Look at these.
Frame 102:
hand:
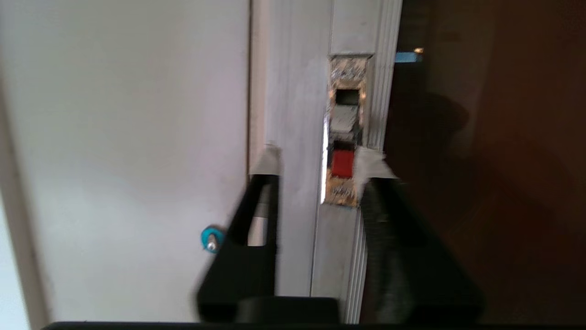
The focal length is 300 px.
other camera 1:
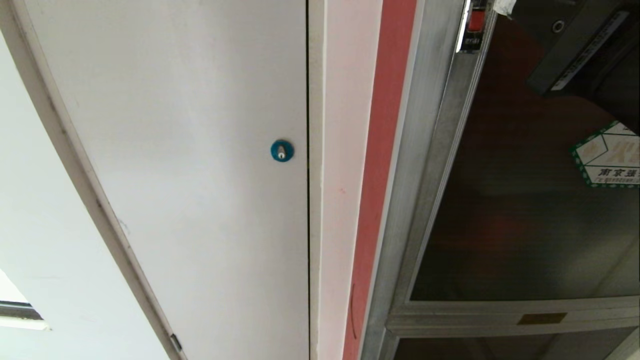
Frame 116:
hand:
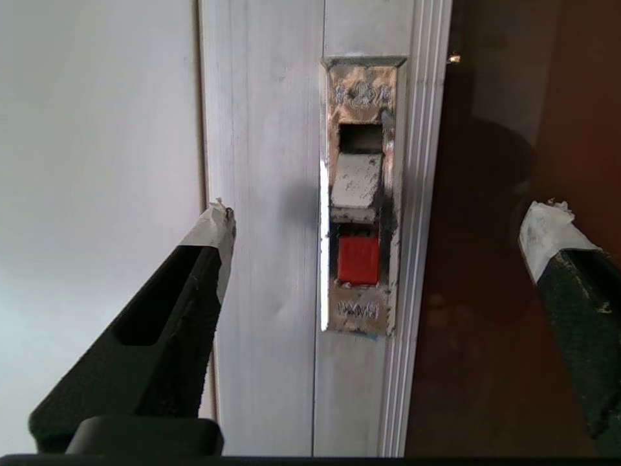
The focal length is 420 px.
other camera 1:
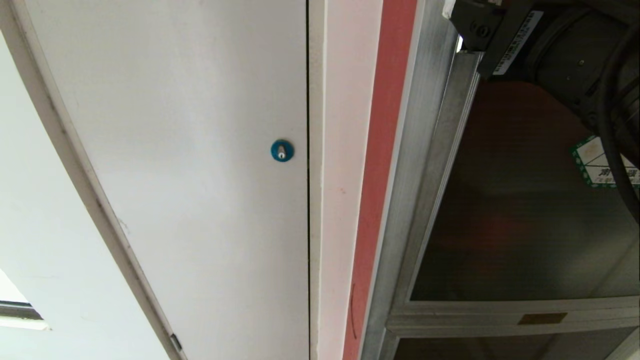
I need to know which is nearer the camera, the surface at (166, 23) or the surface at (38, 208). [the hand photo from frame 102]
the surface at (166, 23)
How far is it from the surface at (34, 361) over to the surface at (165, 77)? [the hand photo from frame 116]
about 12.7 inches
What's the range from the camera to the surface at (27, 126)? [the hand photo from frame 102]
about 20.9 inches
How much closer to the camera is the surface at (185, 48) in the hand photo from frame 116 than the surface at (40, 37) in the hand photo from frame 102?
5.1 inches
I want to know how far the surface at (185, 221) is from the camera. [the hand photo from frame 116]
about 15.1 inches
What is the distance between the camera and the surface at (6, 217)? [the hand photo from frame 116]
about 16.4 inches
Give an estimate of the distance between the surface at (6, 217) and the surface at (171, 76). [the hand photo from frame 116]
about 8.5 inches
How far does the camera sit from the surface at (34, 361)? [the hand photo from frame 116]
about 17.7 inches
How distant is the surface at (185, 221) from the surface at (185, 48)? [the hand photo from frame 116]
about 5.7 inches
